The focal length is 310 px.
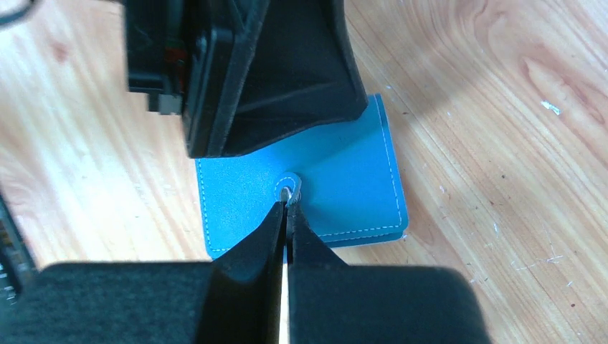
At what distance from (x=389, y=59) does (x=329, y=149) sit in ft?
0.213

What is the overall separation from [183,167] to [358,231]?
0.128 metres

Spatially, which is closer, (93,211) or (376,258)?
(376,258)

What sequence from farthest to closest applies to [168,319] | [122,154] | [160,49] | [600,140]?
[122,154], [600,140], [160,49], [168,319]

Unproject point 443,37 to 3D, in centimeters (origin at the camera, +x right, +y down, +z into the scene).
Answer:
(7.8, -7.2, 16.7)

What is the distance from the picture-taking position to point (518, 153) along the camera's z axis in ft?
0.517

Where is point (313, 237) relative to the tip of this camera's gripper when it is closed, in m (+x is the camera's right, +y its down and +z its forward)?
(0.010, 0.002, -0.051)

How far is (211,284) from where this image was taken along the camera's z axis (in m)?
0.035

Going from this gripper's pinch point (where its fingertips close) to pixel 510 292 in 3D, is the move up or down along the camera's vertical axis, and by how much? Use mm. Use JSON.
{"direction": "down", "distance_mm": 44}

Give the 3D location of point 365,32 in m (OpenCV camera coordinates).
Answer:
(0.037, -0.080, 0.178)

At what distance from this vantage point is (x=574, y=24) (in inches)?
5.95

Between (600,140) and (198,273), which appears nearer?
(198,273)

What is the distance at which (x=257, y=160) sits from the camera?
0.512 feet

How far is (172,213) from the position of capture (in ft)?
0.697

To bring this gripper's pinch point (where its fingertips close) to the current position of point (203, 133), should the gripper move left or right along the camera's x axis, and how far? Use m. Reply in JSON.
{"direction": "left", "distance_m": 0.024}

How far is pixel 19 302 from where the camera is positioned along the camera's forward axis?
31 mm

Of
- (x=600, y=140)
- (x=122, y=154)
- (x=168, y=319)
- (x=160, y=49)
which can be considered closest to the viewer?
(x=168, y=319)

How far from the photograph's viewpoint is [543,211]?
0.508ft

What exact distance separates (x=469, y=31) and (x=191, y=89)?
15.2 centimetres

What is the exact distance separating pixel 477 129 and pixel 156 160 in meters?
0.203

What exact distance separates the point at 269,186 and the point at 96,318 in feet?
0.409

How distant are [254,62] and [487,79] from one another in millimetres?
130

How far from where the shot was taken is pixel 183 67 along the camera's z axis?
0.099m

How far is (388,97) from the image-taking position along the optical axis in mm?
175

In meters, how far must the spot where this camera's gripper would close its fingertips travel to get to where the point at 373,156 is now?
0.051

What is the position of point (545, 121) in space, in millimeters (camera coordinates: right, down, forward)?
(124, -25, 155)
